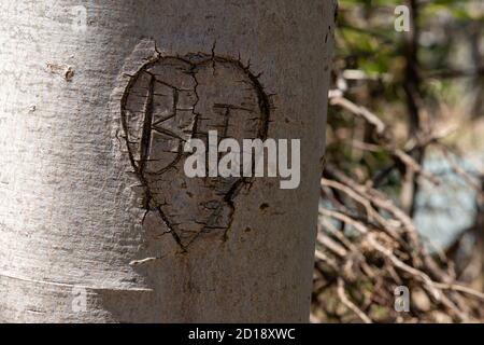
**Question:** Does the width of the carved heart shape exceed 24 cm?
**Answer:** nope

